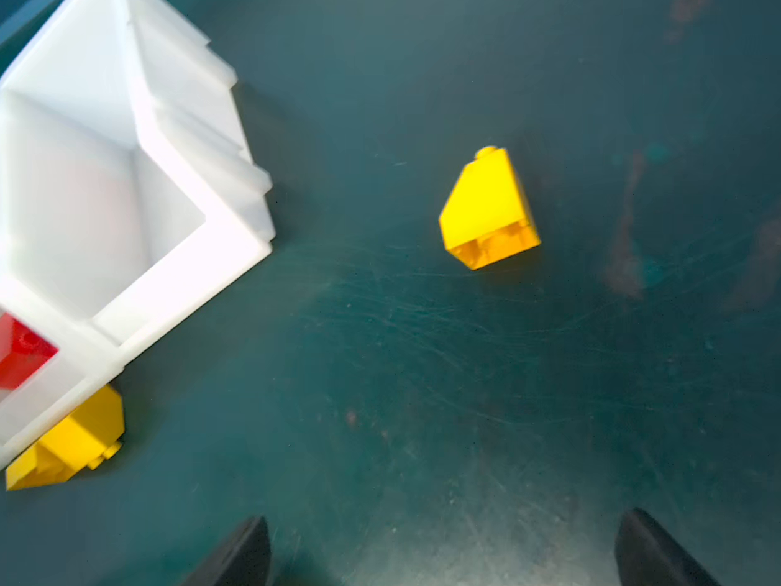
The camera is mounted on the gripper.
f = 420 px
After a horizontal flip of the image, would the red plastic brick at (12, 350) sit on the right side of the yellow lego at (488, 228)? Yes.
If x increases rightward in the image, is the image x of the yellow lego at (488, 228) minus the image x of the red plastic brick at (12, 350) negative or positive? Positive.
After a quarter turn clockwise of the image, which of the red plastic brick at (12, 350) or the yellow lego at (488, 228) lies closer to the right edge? The yellow lego.
